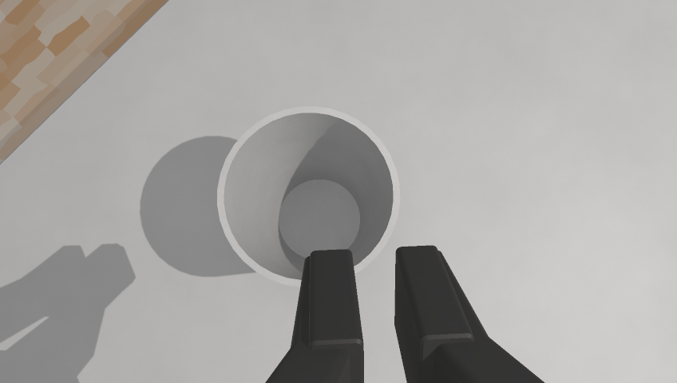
Q: From the fingertips, how far forward (along the gripper axis) is the cup?
A: 21.1 cm
Q: Relative to the gripper, where exactly is the point at column 164, row 309: left/right, above/below, ahead/behind?
A: left by 10.6 cm; down by 13.1 cm; forward by 18.0 cm
Q: Verify: TCP axis passes within 2 cm of the point at column 278, row 52.
A: no
Q: I need to line up with the cup. How far sideways?
A: left by 1.9 cm
Q: Is the point at column 224, row 13 positioned less than 16 cm from the arm's fingertips?
A: no
Q: How far is the point at column 278, row 52 in front of your fingers, counting only the gripper's forward direction?
A: 26.6 cm
